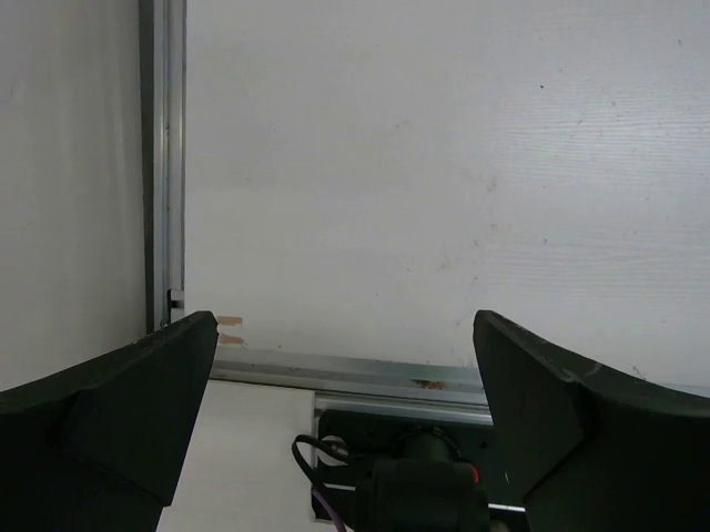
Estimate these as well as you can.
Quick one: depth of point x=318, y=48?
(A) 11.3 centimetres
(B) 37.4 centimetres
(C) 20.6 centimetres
B
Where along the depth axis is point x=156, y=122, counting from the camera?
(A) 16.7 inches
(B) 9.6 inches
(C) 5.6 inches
A
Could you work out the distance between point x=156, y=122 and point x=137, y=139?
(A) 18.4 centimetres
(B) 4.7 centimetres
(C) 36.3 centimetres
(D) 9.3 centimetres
B
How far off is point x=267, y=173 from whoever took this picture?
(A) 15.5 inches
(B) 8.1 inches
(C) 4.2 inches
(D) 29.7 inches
A
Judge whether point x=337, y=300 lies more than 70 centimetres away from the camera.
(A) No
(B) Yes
A
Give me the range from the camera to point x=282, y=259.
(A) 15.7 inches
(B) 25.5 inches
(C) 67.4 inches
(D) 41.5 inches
A
